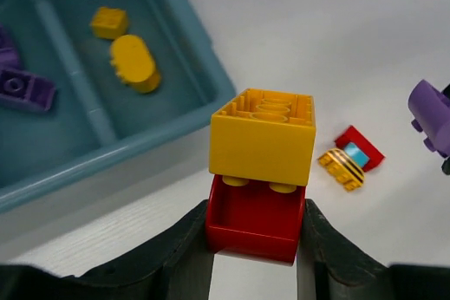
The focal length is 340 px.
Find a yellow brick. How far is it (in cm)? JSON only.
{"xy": [264, 129], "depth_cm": 10.0}
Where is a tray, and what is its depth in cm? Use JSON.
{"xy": [100, 122], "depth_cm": 35.1}
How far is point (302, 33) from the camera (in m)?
0.509
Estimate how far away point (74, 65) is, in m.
0.336
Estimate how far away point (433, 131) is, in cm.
18.8
